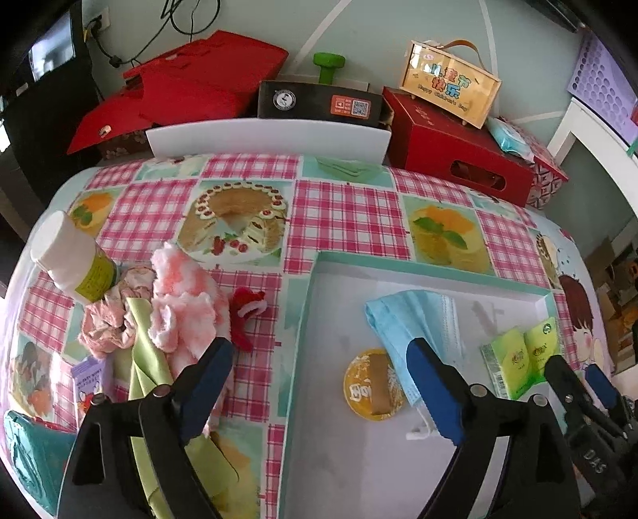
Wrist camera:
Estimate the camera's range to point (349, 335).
About 0.185m
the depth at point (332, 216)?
About 0.249m
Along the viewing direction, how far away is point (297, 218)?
About 0.244m
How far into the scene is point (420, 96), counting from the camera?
About 0.388m
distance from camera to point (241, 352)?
About 0.174m
